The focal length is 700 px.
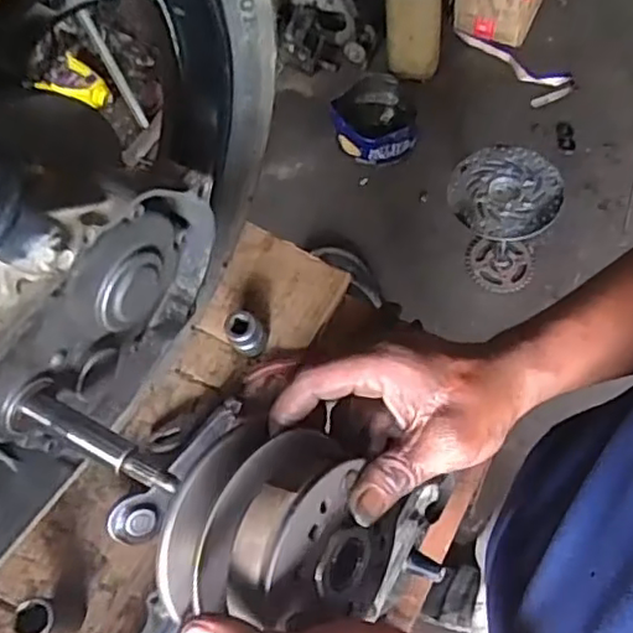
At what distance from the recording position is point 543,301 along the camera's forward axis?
145.5 cm

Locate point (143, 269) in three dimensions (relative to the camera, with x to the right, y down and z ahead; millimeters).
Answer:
(-93, -25, 411)

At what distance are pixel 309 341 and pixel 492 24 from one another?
1346 millimetres

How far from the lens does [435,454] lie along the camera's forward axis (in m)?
0.342

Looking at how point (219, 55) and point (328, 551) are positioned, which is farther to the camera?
point (219, 55)

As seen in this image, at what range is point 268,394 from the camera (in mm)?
638

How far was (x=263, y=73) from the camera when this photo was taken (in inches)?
21.15

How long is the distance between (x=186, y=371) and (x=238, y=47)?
284 mm

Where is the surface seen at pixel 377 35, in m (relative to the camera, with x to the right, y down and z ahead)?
(0.155, -0.671, 1.737)

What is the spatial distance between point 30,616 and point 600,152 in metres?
1.479

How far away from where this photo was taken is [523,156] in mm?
1288

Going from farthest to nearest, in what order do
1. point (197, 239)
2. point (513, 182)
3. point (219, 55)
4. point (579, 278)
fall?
1. point (579, 278)
2. point (513, 182)
3. point (219, 55)
4. point (197, 239)

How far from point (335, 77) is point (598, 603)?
1.599 metres

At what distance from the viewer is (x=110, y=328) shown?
1.350 feet

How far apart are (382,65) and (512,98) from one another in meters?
0.329

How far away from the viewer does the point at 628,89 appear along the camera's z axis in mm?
1667

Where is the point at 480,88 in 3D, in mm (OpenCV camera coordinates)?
(395, -541, 1674)

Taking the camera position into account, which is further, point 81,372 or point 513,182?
point 513,182

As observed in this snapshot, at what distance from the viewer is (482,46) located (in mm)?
1734

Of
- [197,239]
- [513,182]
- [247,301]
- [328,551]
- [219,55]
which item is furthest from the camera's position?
[513,182]

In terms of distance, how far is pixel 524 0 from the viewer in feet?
5.345

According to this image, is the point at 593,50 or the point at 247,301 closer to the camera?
the point at 247,301

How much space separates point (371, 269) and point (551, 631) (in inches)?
48.18
